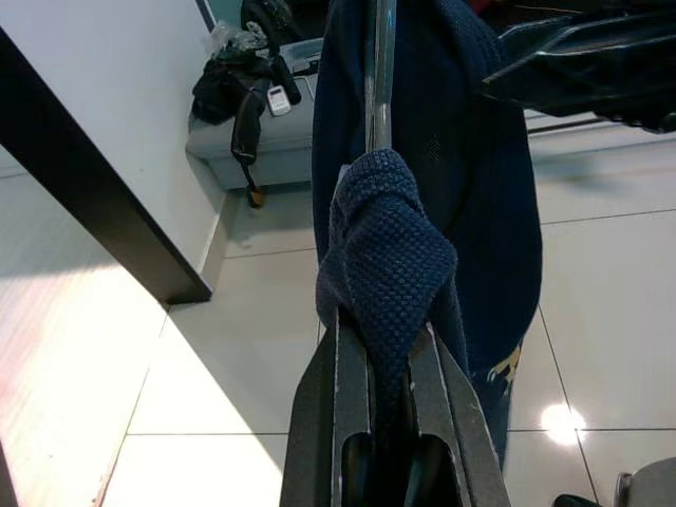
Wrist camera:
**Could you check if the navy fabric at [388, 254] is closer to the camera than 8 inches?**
yes

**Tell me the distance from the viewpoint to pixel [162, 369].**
1082 millimetres

